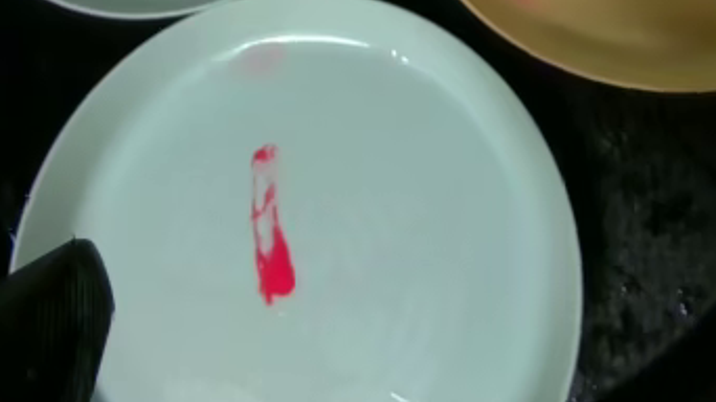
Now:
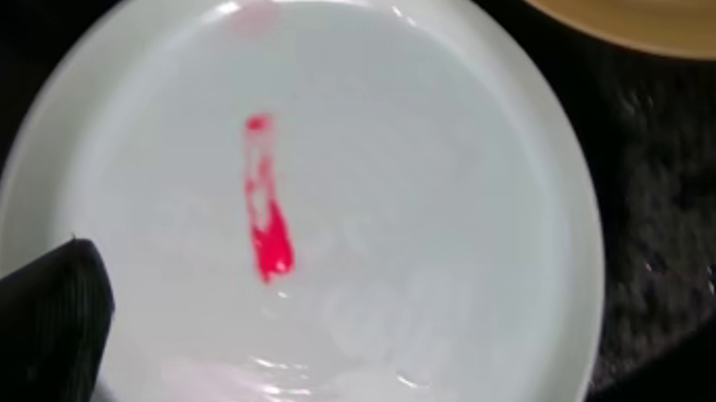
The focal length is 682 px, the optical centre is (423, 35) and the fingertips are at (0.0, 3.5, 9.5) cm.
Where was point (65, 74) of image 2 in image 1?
[89, 106]
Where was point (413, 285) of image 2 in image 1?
[405, 306]
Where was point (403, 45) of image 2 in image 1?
[400, 83]
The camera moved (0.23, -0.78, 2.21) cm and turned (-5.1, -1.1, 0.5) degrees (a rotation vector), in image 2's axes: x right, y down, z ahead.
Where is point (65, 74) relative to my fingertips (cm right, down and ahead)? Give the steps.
In image 1: (89, 106)
Lens distortion: small
Corrected for the turn = (89, 106) rotated by (5.1, 1.1, -0.5) degrees = (107, 47)
Disparity in x = 107 − 65 = 42 px
Pixels from centre = 107 − 423 = -316 px
Depth = (focal length × move right − pixels from centre × move ahead) ÷ disparity = (682 × 0.23 − (-316) × 2.21) ÷ 42 = (156.86 − (-698.36)) ÷ 42 = 855.22 ÷ 42 = 20.4 cm
Right of the camera = (x − centre x) × depth ÷ focal length = (65 − 423) × 20.4 ÷ 682 = -10.7 cm
Down from the camera = (y − centre y) × depth ÷ focal length = (74 − 35) × 20.4 ÷ 682 = 1.2 cm
From the fingertips = (right, down, depth) − fingertips = (-10.7, 1.2, 20.4) − (0.0, 3.5, 9.5) = (-10.7, -2.3, 10.9) cm
Would the fingertips close on that exact spot? no
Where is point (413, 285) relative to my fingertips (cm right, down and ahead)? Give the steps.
In image 1: (405, 306)
Lens distortion: small
Corrected for the turn = (405, 306) rotated by (5.1, 1.1, -0.5) degrees = (420, 238)
Disparity in y = 238 − 285 = -47 px
Pixels from centre = 238 − 35 = 203 px
Depth = (focal length × move down − pixels from centre × move ahead) ÷ disparity = (682 × (-0.78) − 203 × 2.21) ÷ (-47) = (-531.96 − 448.63) ÷ (-47) = -980.59 ÷ (-47) = 20.9 cm
Right of the camera = (x − centre x) × depth ÷ focal length = (413 − 423) × 20.9 ÷ 682 = -0.3 cm
Down from the camera = (y − centre y) × depth ÷ focal length = (285 − 35) × 20.9 ÷ 682 = 7.7 cm
From the fingertips = (right, down, depth) − fingertips = (-0.3, 7.7, 20.9) − (0.0, 3.5, 9.5) = (-0.3, 4.2, 11.4) cm
Would the fingertips close on that exact spot? no
